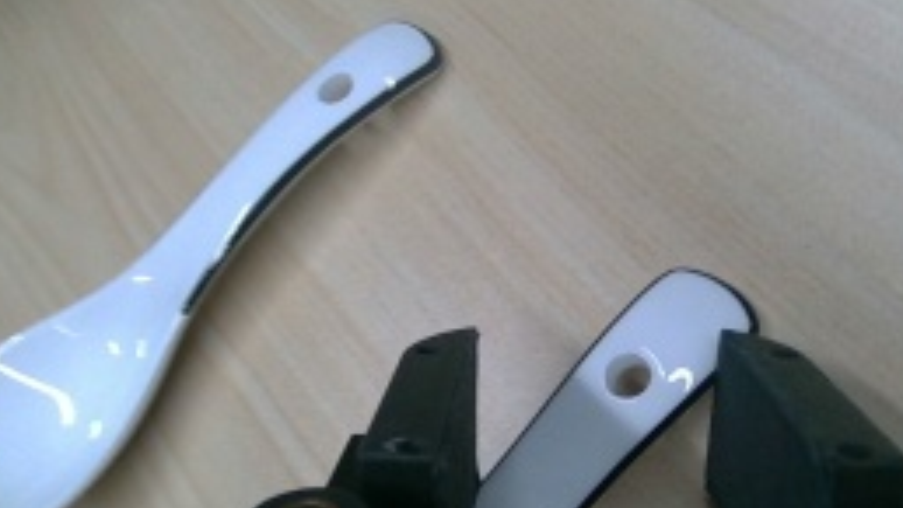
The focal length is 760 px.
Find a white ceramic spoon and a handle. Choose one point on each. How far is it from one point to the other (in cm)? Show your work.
White ceramic spoon: pixel (8, 443), depth ≈ 14.6 cm
Handle: pixel (383, 61), depth ≈ 14.3 cm
Difference in the image plane ≈ 10.3 cm
Depth difference = 14.6 - 14.3 = 0.3 cm
Total distance = sqrt(difference in the image plane^2 + depth difference^2) = sqrt(10.3^2 + 0.3^2) = 10.3 cm
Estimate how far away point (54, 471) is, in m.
0.142
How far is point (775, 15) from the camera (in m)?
0.123
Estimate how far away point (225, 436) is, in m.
0.145
